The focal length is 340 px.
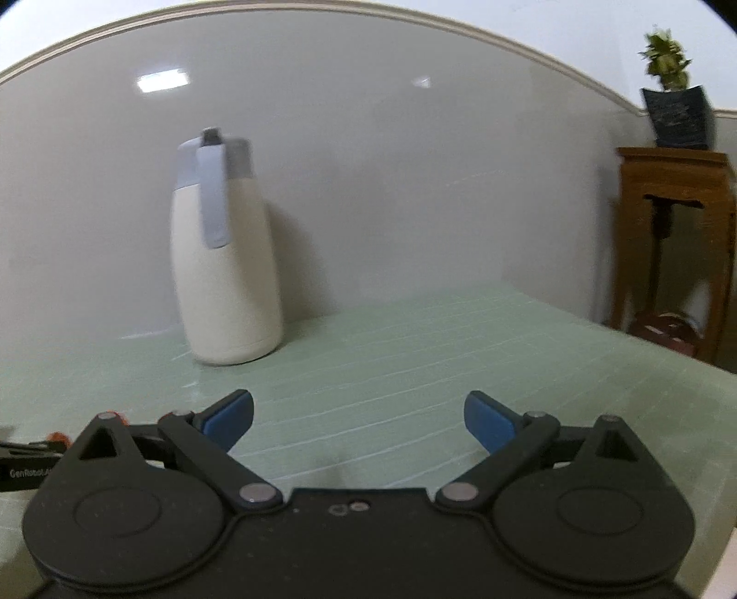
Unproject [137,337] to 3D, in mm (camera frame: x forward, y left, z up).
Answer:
(448, 342, -38)

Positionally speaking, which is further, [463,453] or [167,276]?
[167,276]

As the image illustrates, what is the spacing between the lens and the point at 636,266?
0.663 m

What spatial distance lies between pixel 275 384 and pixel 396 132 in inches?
16.75

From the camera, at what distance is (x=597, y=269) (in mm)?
759

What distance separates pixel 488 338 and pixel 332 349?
19.5 centimetres

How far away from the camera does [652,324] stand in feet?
1.998

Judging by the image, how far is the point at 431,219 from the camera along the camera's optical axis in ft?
1.829

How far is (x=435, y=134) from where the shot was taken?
0.520 m

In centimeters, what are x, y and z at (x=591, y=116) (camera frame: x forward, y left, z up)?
(63.7, -61.0, 51.6)

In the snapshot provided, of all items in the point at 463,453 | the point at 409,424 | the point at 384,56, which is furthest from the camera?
the point at 384,56

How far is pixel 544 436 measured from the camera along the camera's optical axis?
0.074 m

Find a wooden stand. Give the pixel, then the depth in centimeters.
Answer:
[634,230], 60.7 centimeters

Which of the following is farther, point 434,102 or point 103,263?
point 434,102

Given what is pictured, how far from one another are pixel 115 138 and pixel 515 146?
71.2 centimetres

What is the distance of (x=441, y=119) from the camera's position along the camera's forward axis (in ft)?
1.694

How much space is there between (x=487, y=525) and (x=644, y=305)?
105.2cm

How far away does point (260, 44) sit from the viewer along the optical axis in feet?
1.283

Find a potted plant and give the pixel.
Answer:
(675, 113)
